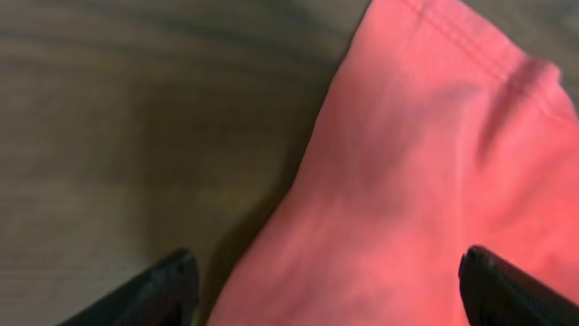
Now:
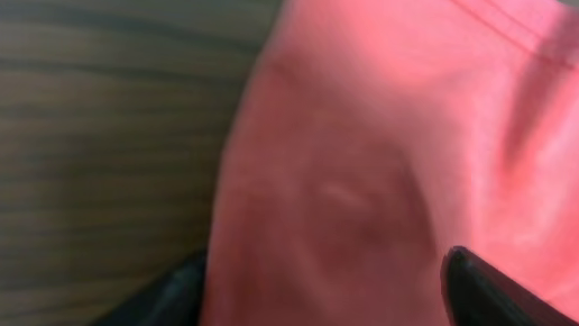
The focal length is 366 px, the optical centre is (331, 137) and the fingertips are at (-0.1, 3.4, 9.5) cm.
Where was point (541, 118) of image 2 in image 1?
[505, 125]
